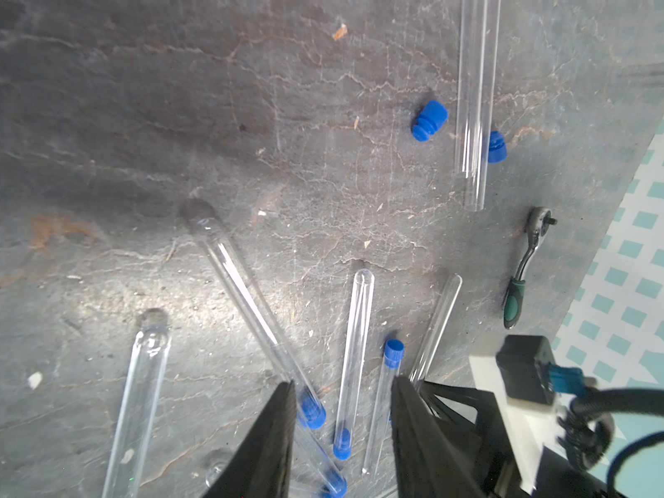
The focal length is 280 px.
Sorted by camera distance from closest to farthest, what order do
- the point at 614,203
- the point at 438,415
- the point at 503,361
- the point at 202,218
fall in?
the point at 202,218
the point at 503,361
the point at 438,415
the point at 614,203

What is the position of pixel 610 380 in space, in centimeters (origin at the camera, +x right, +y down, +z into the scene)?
(57.6, 25.5, 56.4)

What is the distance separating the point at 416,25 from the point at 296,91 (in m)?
0.083

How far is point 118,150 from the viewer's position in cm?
10.2

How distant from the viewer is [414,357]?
0.275 meters

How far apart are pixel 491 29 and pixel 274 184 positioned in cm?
18.3

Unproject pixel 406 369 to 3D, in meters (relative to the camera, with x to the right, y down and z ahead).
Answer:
(0.073, 0.110, 0.273)

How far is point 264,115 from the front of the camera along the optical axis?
0.408 feet

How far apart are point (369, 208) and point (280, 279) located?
70mm

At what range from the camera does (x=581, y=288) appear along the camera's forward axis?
0.615 m

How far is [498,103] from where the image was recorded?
21.6cm

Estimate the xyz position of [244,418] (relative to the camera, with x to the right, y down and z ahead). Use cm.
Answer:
(-5.4, 9.9, 17.8)

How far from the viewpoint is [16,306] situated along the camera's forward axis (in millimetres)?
102

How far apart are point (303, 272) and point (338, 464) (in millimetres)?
198

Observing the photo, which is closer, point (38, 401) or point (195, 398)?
point (38, 401)

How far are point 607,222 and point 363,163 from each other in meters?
0.651

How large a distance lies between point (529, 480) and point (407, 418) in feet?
0.696

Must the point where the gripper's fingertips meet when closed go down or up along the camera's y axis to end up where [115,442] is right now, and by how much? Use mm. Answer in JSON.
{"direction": "down", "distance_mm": 38}

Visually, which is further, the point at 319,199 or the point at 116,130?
the point at 319,199

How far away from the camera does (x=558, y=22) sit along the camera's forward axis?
8.87 inches

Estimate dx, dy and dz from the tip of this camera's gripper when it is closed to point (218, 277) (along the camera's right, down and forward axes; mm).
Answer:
(-58, -35, 42)

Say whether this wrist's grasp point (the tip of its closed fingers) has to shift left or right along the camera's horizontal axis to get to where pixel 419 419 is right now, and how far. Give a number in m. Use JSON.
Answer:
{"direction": "right", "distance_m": 0.021}

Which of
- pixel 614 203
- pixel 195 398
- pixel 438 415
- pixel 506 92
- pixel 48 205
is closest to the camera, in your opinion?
pixel 48 205

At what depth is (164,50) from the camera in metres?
0.099

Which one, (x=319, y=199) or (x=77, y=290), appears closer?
(x=77, y=290)

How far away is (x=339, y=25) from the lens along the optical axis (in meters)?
0.129

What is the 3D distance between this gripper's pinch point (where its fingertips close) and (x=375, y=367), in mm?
157
